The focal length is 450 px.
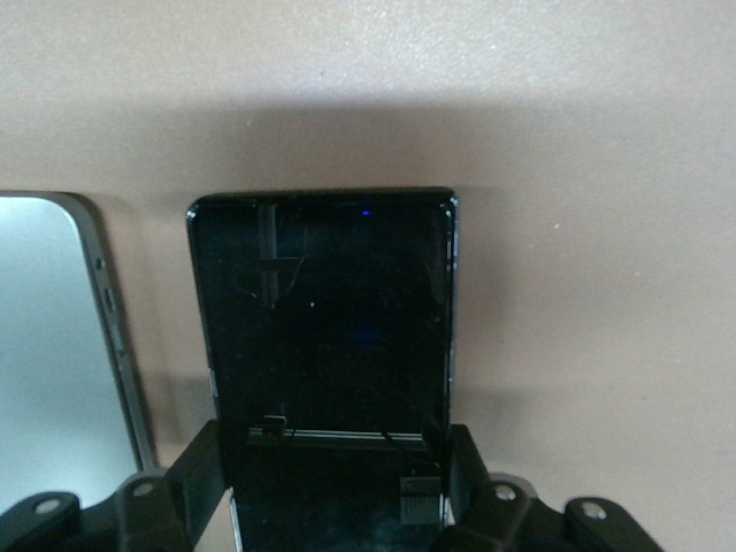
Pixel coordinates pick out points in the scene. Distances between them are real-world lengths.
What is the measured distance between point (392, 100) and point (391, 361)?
0.071m

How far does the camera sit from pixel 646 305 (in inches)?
5.27

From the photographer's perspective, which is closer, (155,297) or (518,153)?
(518,153)

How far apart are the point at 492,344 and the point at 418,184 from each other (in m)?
0.057

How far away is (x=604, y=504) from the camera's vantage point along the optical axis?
10.1 cm

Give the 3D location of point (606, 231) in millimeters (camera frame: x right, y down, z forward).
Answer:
(68, -13, 127)

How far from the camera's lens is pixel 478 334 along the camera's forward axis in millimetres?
142

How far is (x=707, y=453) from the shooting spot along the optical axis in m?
0.151

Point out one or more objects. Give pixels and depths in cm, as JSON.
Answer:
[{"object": "phone", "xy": [328, 334], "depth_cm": 12.2}]

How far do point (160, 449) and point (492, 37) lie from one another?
178 mm

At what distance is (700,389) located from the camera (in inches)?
5.61

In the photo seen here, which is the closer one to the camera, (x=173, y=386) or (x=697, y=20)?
(x=697, y=20)

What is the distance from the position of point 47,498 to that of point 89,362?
0.051m

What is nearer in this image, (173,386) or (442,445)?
(442,445)

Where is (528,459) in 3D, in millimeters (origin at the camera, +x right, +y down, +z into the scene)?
(56, 65, 158)

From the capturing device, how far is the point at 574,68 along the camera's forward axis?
113 millimetres

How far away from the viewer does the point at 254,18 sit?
0.115m

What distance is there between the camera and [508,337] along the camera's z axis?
141 mm
